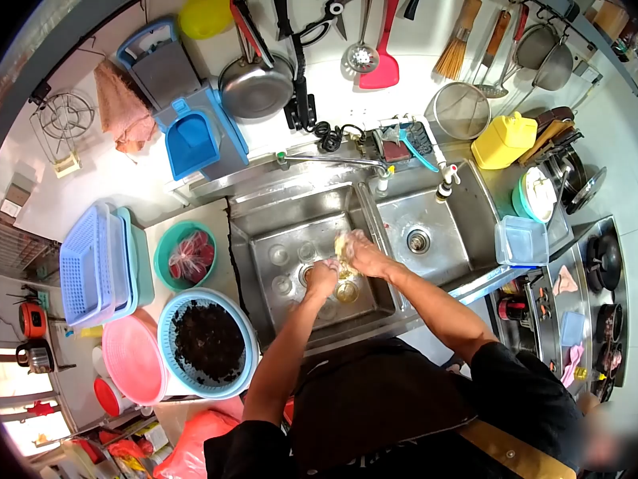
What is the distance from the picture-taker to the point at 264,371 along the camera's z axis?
391mm

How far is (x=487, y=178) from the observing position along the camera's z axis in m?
0.812

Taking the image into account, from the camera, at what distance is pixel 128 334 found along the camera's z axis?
68.0 cm

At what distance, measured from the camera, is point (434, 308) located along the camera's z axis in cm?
40.9

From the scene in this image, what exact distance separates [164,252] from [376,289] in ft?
2.594

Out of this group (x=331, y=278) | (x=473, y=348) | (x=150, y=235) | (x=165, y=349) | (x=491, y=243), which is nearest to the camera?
(x=473, y=348)

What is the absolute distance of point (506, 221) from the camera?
681mm

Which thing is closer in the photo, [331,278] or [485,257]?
[331,278]

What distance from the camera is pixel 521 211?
72.1 centimetres

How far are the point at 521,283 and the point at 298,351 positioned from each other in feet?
4.261

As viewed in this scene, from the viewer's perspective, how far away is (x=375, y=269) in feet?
1.653

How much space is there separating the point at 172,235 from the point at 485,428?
83.9 cm

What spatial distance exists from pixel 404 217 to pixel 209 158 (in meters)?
0.911

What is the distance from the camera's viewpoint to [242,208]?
0.791 metres

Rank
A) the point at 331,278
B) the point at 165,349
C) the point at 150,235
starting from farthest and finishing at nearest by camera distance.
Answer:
1. the point at 150,235
2. the point at 165,349
3. the point at 331,278

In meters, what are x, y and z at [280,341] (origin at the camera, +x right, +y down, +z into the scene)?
(-0.075, 0.196, 0.442)

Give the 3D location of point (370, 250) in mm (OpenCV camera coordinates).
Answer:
(112, 24, 528)

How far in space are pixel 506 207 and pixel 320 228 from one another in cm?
80.5

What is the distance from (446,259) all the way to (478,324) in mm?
745

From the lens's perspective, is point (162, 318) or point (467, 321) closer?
point (467, 321)

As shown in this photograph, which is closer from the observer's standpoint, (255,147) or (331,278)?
(331,278)

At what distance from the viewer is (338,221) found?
3.496ft

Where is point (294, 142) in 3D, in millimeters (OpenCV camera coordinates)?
(-71, -274, 651)
